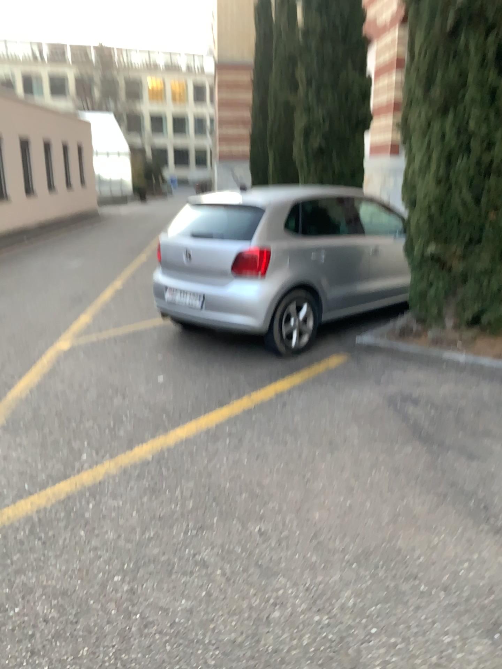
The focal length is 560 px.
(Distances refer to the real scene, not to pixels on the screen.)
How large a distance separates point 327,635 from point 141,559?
2.78 feet

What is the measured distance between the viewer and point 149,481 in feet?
9.62

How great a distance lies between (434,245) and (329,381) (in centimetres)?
165

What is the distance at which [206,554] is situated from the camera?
2363 millimetres

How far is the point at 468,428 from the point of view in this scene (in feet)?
11.0

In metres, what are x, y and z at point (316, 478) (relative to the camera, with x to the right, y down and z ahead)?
(0.35, 0.79, 2.91)

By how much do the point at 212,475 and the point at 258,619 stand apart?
1036 millimetres

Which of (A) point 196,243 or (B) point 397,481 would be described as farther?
(A) point 196,243

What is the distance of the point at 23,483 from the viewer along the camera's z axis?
9.77 feet

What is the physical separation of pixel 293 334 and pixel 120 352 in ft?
4.76

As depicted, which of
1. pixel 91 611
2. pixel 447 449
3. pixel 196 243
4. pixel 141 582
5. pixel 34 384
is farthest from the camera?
pixel 196 243

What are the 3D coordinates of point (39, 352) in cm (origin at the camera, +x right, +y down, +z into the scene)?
(-179, 22, 475)

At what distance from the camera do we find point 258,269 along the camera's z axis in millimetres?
4629

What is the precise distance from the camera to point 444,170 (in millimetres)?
4504

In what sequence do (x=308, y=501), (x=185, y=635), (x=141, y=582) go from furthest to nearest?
(x=308, y=501) → (x=141, y=582) → (x=185, y=635)

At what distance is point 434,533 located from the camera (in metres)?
2.47

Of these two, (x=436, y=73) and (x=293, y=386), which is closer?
(x=293, y=386)

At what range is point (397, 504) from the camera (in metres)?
2.67

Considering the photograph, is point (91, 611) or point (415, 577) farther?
point (415, 577)

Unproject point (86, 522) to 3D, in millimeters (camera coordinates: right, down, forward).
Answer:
(-755, 902, 2578)

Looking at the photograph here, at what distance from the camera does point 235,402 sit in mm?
3697

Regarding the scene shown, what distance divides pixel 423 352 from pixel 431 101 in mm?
1993

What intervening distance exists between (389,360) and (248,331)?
116 cm
